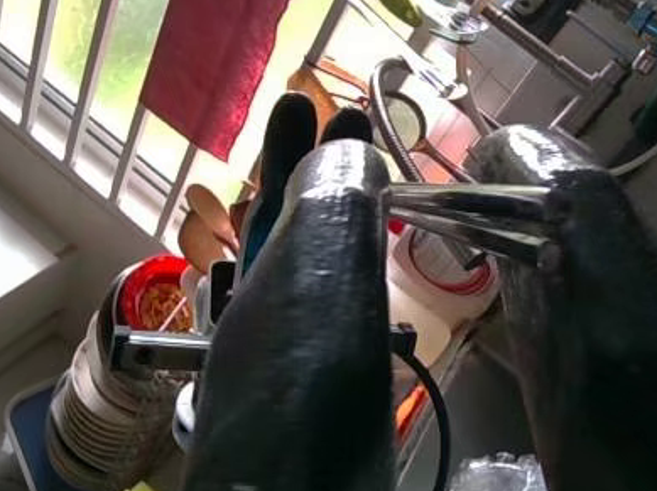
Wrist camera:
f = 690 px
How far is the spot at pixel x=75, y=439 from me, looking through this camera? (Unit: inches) About 43.1 inches
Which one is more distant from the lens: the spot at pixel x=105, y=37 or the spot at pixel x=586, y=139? The spot at pixel x=105, y=37
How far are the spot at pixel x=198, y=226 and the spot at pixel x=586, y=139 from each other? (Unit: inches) About 19.9 inches
